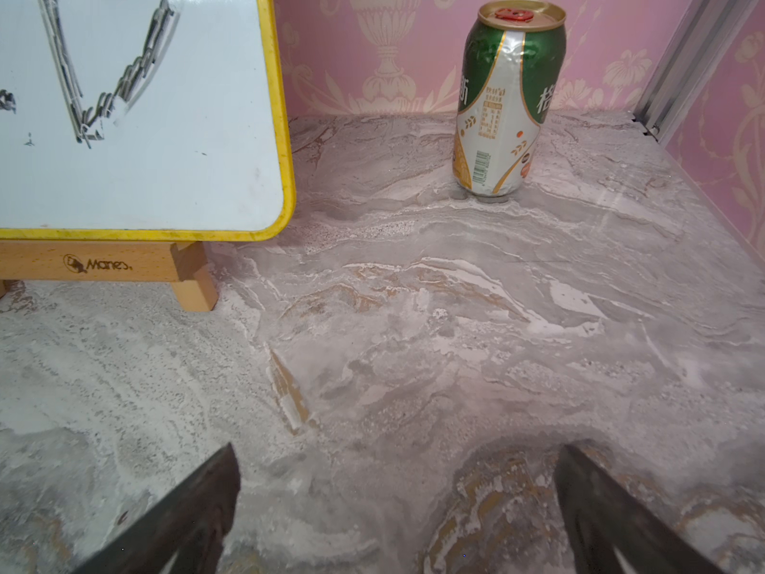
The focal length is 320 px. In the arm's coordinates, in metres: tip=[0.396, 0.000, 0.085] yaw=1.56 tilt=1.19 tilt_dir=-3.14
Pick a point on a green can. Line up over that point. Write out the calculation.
Green can: pixel (505, 99)
Going straight down, the gripper lands at: (396, 508)
Gap right in the image ≈ 0.072 m
Gap up in the image ≈ 0.199 m
Image right, in the arm's axes = (cos(yaw), sin(yaw)) = (cos(1.56), sin(1.56)) = (0.011, 1.000)
Image up, in the arm's axes = (-sin(yaw), cos(yaw)) = (-1.000, 0.011)
Move = gap right * image right + gap up * image up = 0.072 * (0.011, 1.000) + 0.199 * (-1.000, 0.011) = (-0.198, 0.074) m
Target = tip + move = (0.396, 0.000) + (-0.198, 0.074) = (0.198, 0.074) m
Distance to move = sqrt((-0.198)^2 + 0.074^2) = 0.211 m
Already lined up (within 0.02 m)? 0.211 >= 0.02, so no
